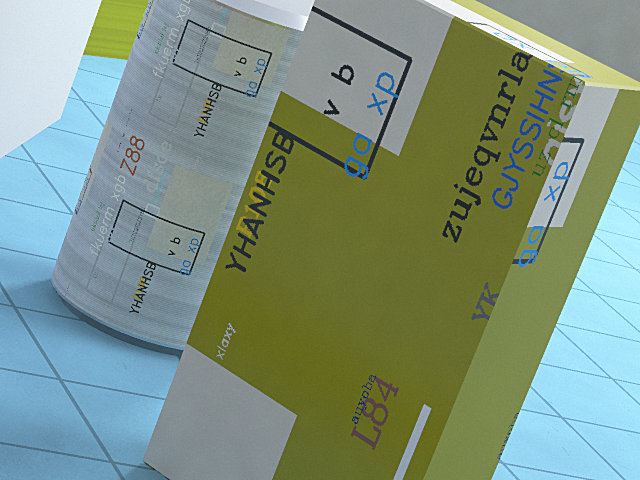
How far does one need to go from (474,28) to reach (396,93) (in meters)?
0.030

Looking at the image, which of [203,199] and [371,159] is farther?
[203,199]

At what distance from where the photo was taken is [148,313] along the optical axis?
78.3 centimetres

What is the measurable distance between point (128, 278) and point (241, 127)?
63mm

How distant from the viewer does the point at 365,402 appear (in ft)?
2.136

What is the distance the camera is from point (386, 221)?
25.46 inches

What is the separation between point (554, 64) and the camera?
619 millimetres

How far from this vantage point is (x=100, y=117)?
1.051m

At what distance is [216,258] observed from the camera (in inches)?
30.78

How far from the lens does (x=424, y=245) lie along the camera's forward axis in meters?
0.640

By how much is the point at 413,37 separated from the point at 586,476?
24.4 centimetres

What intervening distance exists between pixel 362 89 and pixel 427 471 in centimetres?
10.5

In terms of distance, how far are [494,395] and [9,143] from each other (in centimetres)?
34.8

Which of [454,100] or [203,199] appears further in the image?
[203,199]

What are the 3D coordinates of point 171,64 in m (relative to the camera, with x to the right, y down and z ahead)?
(-0.047, -0.056, 0.766)

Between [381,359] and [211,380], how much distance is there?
0.059m

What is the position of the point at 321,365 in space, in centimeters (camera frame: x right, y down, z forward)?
(0.0, 3.5, 66.0)

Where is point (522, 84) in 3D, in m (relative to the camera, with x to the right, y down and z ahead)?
(0.052, -0.040, 0.621)

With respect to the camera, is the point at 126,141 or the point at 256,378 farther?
the point at 126,141

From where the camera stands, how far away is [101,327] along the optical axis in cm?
78.9

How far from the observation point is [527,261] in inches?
24.78
